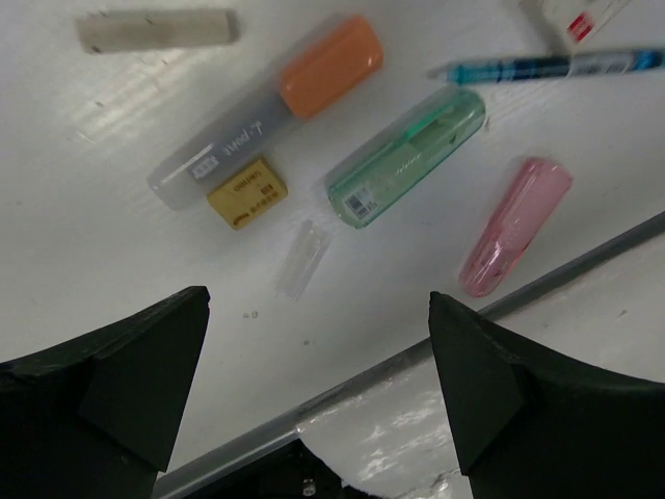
### Could you say whether the white eraser at (121,30) or the blue pen is closer to the end effector tips? Tell me briefly.
The white eraser.

